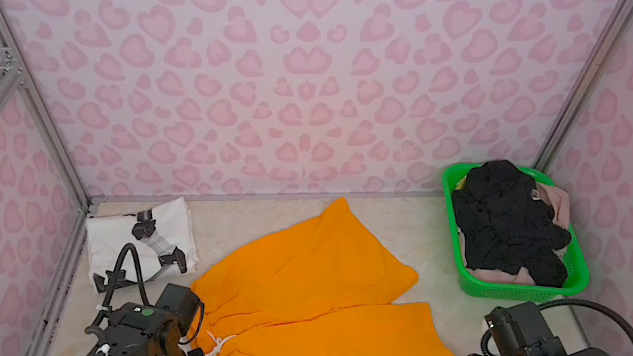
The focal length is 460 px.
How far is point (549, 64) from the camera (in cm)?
98.2
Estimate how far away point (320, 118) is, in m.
1.09
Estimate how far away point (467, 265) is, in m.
1.02
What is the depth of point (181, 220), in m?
1.15
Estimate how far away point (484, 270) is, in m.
1.02
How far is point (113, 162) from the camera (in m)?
1.18
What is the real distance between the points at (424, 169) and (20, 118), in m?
0.96
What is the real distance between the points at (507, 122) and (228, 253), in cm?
73.1
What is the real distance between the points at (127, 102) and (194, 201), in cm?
30.3
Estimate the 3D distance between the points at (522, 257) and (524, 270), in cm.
2.9
